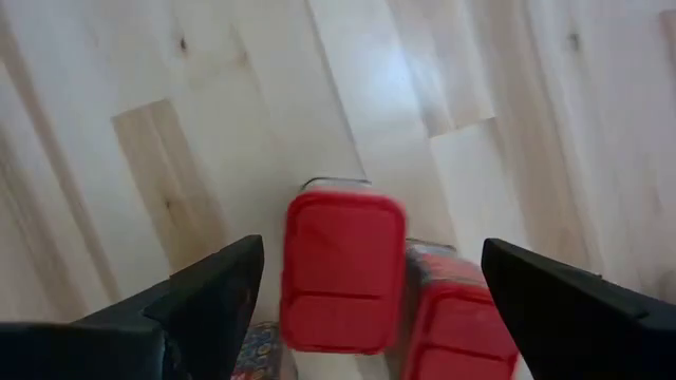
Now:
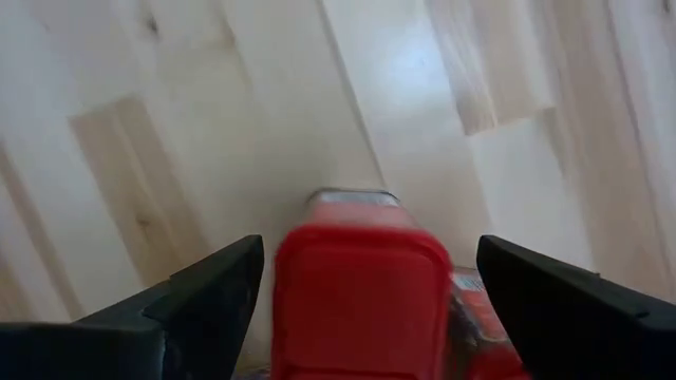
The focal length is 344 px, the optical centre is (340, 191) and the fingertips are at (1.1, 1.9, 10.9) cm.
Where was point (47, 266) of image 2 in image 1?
[87, 245]
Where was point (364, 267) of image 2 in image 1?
[347, 221]
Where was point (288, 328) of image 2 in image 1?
[295, 262]
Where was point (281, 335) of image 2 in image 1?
[290, 266]
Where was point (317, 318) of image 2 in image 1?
[315, 257]
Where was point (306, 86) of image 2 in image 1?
[304, 96]
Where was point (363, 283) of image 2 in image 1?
[347, 231]
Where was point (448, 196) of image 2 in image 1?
[415, 187]
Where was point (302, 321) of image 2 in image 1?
[304, 260]
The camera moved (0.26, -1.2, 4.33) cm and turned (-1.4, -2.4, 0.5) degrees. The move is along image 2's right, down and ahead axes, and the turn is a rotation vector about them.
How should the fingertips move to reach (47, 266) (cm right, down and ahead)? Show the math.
Match in image 1: (87, 245)
Lens distortion: small
With the camera's turn undone = (87, 245) rotated by (1.4, 2.4, -0.5) degrees = (110, 237)
Shift in x = 110 - 47 = 63 px
Pixels from centre = 110 - 340 = -230 px
Depth = (focal length · move right - pixels from centre · move ahead) / shift = (344 · 0.26 - (-230) · 4.33) / 63 = (89.44 - (-995.9)) / 63 = 1085.34 / 63 = 17.2 cm
Right of the camera ≈ -14.9 cm
Down from the camera ≈ 3.8 cm
Offset = (right, down, depth) - fingertips = (-14.9, 3.8, 17.2) - (1.1, 1.9, 10.9) = (-16.0, 1.9, 6.3) cm
Is that point where the fingertips would close? no
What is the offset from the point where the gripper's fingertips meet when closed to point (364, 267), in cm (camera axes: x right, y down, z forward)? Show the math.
Match in image 1: (347, 221)
Lens distortion: small
With the camera's turn undone = (347, 221) rotated by (1.4, 2.4, -0.5) degrees = (362, 212)
Shift in y = 212 - 267 = -55 px
Pixels from centre = 212 - 191 = 21 px
Depth = (focal length · move down - pixels from centre · move ahead) / shift = (344 · (-1.2) - 21 · 4.33) / (-55) = (-412.8 - 90.93) / (-55) = -503.73 / (-55) = 9.2 cm
Right of the camera = (x - centre x) · depth / focal length = (364 - 340) · 9.2 / 344 = 0.6 cm
Down from the camera = (y - centre y) · depth / focal length = (267 - 191) · 9.2 / 344 = 2.0 cm
Offset = (right, down, depth) - fingertips = (0.6, 2.0, 9.2) - (1.1, 1.9, 10.9) = (-0.5, 0.1, -1.7) cm
Is that point where the fingertips would close? yes
